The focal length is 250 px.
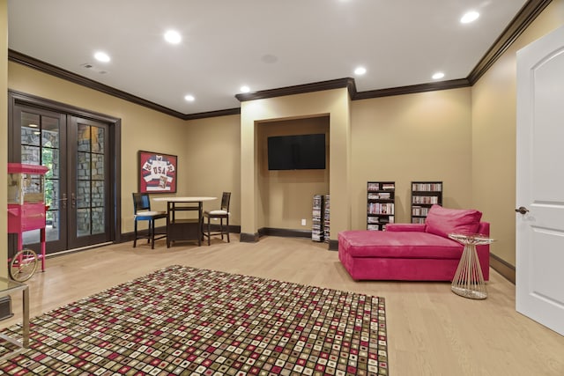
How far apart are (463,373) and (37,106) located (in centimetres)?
584

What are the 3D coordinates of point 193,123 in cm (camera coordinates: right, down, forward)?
(-232, -168, 662)

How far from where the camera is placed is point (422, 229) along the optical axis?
370 centimetres

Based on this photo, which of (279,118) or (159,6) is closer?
(159,6)

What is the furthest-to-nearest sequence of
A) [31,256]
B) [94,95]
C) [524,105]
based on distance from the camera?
[94,95] > [31,256] > [524,105]

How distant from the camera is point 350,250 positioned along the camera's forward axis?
10.1 ft

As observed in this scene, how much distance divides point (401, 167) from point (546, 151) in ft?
9.31

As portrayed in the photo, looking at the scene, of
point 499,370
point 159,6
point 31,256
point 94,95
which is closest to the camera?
point 499,370

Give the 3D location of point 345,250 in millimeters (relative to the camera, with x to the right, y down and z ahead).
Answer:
(826, 809, 3270)

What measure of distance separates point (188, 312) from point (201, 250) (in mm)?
2337

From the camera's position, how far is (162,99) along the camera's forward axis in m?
5.47

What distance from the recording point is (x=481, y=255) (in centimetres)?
291

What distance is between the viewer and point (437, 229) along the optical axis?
333 cm

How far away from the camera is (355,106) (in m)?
5.17

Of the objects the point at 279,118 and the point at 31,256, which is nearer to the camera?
the point at 31,256

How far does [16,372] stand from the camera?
152 cm

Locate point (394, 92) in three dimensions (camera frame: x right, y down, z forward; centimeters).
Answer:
(215, -184, 485)

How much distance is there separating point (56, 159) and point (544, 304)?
6296 mm

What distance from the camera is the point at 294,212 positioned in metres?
5.68

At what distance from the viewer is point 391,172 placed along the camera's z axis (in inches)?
193

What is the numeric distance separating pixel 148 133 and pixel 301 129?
3403 millimetres

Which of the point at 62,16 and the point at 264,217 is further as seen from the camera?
the point at 264,217

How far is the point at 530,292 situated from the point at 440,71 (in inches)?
136
